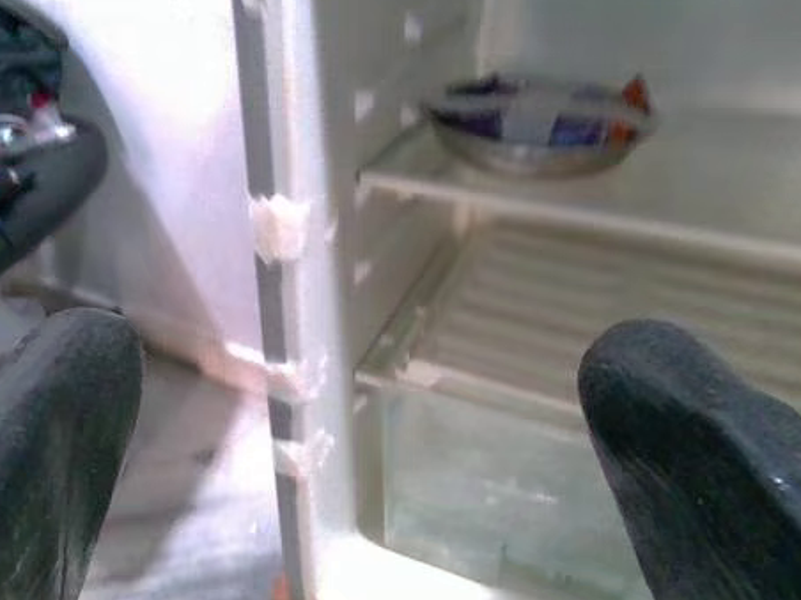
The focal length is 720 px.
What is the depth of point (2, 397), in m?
0.07
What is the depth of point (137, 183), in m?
1.13
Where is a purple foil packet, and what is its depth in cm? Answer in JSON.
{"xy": [541, 107], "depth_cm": 51.1}
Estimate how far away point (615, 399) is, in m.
0.09
